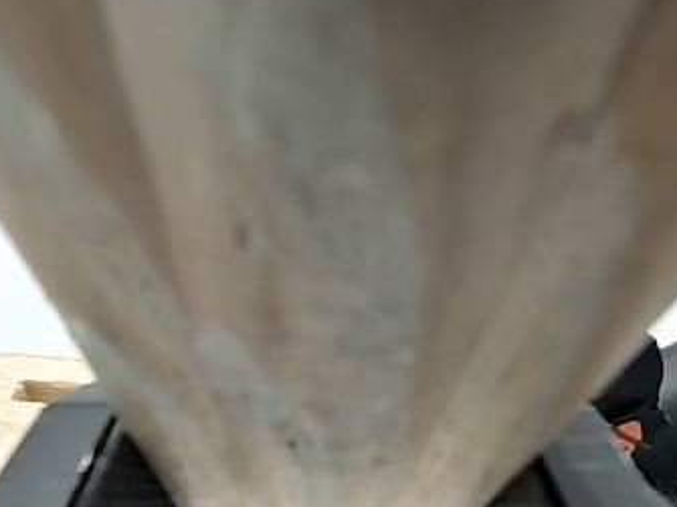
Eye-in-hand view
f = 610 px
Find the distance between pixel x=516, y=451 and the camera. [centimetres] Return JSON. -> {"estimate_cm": 6.3}
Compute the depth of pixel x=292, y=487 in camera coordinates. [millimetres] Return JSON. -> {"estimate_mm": 64}
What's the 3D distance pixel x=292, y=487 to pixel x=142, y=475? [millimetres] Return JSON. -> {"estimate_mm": 18}
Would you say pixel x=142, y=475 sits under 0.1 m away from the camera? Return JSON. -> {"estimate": true}
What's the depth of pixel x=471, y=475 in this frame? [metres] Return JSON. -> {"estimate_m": 0.064}
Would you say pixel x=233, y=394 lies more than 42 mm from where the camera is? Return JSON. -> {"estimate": true}
